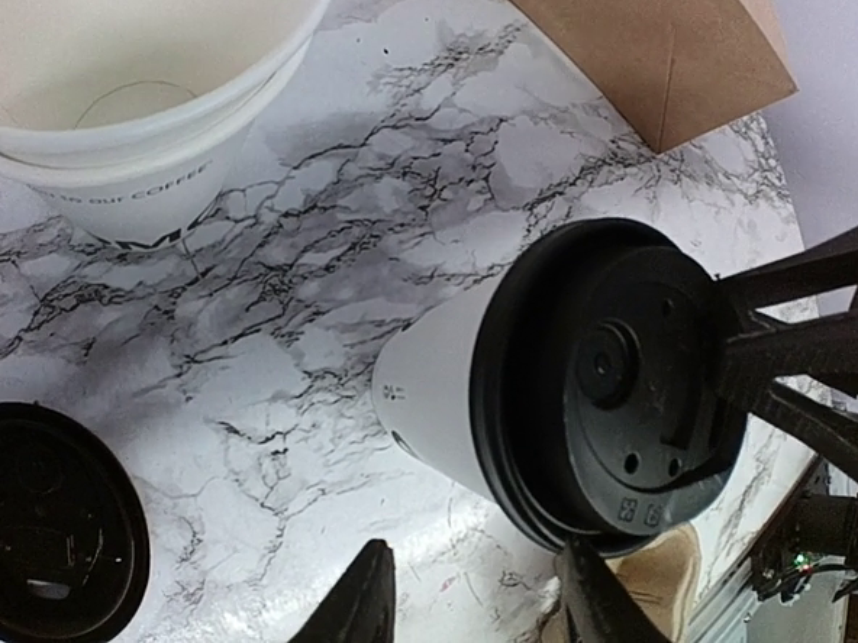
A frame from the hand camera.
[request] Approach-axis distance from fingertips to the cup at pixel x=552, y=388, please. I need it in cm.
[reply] 2.0 centimetres
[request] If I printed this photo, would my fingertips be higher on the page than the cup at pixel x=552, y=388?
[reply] No
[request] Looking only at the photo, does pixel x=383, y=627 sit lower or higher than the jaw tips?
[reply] Lower
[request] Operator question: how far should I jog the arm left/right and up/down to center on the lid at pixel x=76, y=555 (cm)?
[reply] Left 14.5 centimetres, down 4.6 centimetres
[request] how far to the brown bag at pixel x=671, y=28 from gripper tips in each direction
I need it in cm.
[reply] Right 11.8 centimetres, up 13.6 centimetres, forward 23.1 centimetres
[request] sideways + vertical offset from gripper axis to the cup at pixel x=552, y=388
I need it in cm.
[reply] Right 1.5 centimetres, up 3.0 centimetres
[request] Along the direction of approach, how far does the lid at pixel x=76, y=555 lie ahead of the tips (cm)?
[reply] 0.9 centimetres
